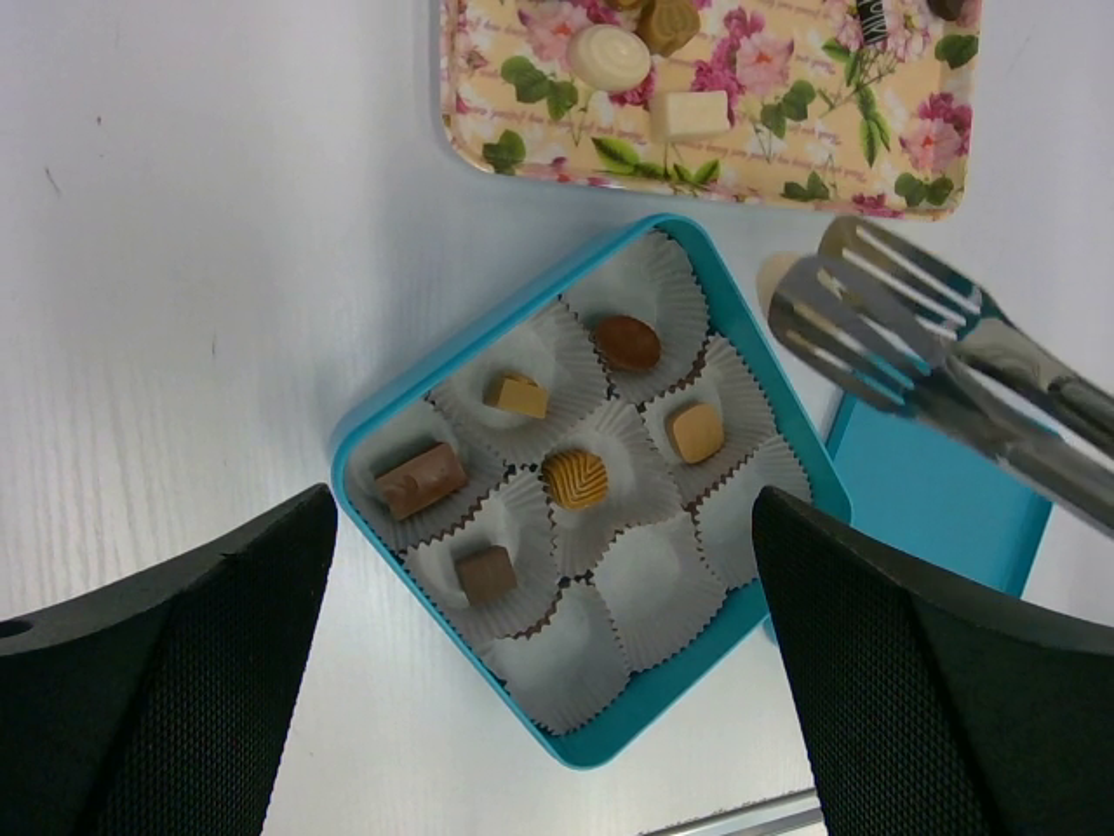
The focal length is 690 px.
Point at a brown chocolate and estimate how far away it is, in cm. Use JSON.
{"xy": [420, 483], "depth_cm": 29.2}
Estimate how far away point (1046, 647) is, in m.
0.064
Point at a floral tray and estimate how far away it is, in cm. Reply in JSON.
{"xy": [848, 126], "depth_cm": 36.3}
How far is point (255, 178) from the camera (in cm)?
27.4
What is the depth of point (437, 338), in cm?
30.7
